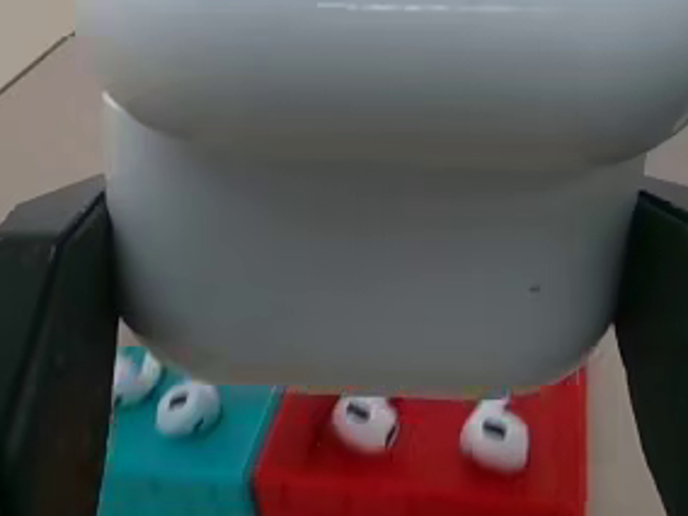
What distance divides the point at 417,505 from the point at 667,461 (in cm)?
13.1

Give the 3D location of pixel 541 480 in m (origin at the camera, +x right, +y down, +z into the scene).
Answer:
(0.048, 0.054, 0.244)

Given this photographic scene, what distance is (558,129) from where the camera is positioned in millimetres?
74

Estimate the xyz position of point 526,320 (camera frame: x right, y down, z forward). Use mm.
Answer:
(17, 6, 91)

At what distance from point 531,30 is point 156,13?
2.8 centimetres

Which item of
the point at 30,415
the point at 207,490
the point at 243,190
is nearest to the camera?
the point at 30,415

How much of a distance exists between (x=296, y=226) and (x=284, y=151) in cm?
1.2

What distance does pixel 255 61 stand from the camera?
7.0cm

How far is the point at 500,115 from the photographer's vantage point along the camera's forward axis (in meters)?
0.07

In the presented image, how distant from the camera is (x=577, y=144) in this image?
7.5 cm

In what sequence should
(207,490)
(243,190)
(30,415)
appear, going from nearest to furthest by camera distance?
(30,415), (243,190), (207,490)

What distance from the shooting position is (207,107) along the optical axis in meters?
0.07

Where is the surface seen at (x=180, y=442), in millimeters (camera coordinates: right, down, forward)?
(-45, 50, 265)

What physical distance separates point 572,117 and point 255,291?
34 mm

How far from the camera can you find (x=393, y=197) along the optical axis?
86 mm

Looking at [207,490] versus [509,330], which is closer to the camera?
[509,330]

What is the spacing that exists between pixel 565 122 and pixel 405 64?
0.043 feet

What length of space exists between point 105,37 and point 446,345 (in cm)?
4.4

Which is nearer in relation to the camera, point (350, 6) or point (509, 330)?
point (350, 6)

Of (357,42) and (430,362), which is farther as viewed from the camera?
(430,362)

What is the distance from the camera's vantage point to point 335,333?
0.09 m

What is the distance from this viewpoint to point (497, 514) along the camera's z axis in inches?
8.25

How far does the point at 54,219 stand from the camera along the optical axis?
8.5 cm
